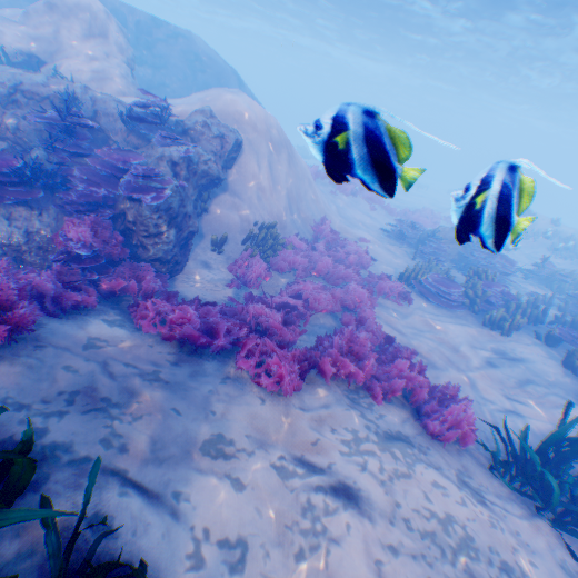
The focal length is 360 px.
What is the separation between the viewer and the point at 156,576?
262cm

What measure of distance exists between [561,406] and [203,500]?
27.2 feet

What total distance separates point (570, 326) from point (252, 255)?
10.2 metres

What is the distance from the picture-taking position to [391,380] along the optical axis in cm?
614

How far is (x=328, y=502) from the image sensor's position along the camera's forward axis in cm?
388

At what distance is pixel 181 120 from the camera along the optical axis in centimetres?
992

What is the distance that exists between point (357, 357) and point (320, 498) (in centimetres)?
268

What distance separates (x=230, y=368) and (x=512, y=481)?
186 inches

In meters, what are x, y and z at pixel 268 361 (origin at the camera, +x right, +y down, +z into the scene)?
(-0.31, 1.03, 5.08)

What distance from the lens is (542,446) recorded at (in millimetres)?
5867

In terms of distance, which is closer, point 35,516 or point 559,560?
point 35,516

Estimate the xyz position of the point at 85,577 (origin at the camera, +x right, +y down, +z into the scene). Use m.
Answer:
(-1.34, 1.88, 2.29)

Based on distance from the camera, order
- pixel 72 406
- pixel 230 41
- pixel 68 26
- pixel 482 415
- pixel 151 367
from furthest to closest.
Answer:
pixel 230 41
pixel 68 26
pixel 482 415
pixel 151 367
pixel 72 406

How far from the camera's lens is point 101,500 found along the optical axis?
2830 mm

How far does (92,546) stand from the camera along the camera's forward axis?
251 cm

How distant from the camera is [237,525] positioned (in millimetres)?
3263

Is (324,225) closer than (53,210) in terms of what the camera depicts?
No

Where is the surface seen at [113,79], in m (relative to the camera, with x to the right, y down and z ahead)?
(-5.87, -7.01, 11.29)

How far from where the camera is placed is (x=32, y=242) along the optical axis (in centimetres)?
620

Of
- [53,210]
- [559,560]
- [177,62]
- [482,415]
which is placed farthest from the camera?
[177,62]

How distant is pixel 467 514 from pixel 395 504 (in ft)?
3.59

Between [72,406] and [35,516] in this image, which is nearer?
[35,516]

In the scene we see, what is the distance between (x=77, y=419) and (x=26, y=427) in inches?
16.5
